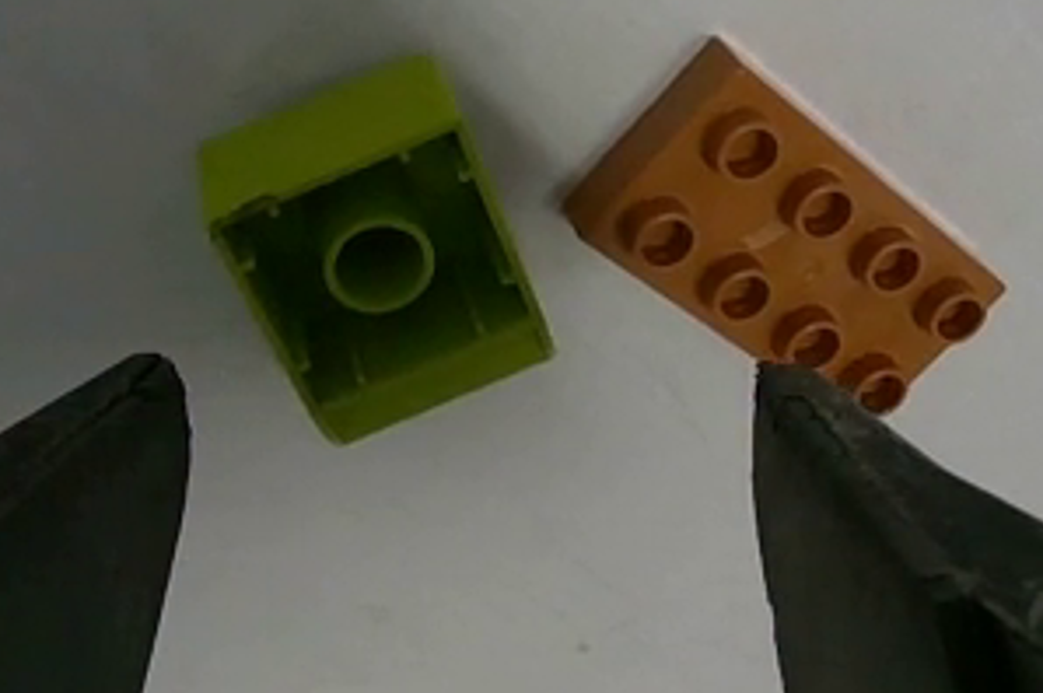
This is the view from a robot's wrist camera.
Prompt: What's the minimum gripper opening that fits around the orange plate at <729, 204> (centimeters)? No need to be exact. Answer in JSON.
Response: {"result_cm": 3}

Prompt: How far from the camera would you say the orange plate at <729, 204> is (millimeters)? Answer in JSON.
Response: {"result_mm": 187}

